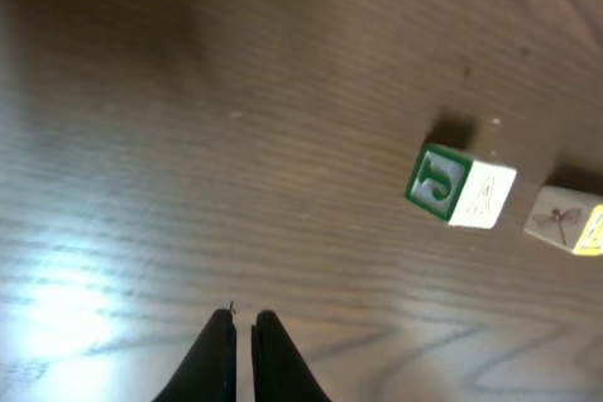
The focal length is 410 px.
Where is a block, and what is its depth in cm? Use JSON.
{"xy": [459, 186], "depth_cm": 17.6}
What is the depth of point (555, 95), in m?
0.22
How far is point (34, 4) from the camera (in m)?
0.12
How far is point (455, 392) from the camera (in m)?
0.29
